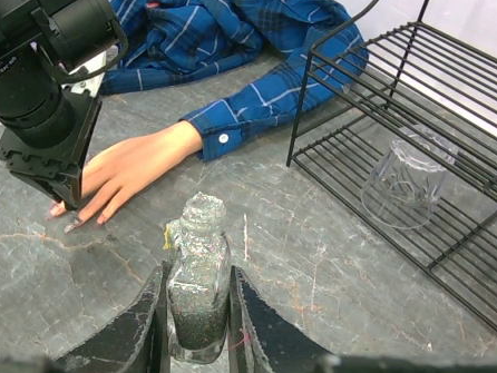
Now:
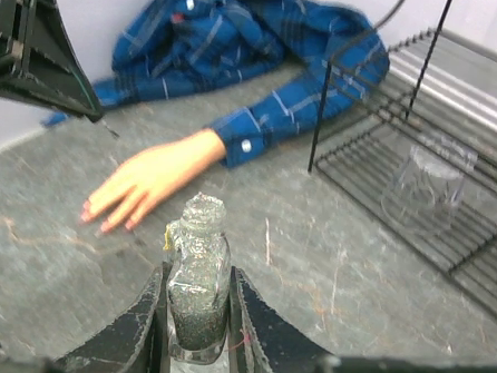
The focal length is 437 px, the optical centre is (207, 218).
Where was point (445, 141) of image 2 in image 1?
[426, 135]
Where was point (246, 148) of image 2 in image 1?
[224, 141]
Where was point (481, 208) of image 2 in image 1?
[459, 203]
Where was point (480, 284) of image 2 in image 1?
[459, 280]
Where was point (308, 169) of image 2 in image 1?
[286, 163]
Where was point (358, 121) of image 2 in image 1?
[337, 115]
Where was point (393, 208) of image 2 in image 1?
[373, 203]
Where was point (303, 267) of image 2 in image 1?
[282, 264]
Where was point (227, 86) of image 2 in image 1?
[204, 78]
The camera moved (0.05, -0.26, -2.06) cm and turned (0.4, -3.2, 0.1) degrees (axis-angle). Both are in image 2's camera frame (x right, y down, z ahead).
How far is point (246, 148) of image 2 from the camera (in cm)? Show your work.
In image 1: (224, 141)
Lens distortion: small
Without the rotation = (224, 141) rotated by (-0.4, 3.2, -0.1) degrees = (248, 144)
Disparity in y = 144 − 148 = -4 px, too small to triangulate
Estimated depth ≈ 58.9 cm
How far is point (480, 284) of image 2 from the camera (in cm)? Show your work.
In image 1: (459, 280)
Lens distortion: small
Without the rotation = (459, 280) rotated by (-0.4, 3.2, -0.1) degrees = (493, 285)
Disparity in x = 493 − 480 = 13 px
Pixels from centre = 493 − 207 = 286 px
Depth = (focal length × move right − pixels from centre × move ahead) ÷ disparity = (437 × 0.05 − 286 × (-2.06)) ÷ 13 = (21.85 − (-589.16)) ÷ 13 = 611.01 ÷ 13 = 47.0 cm
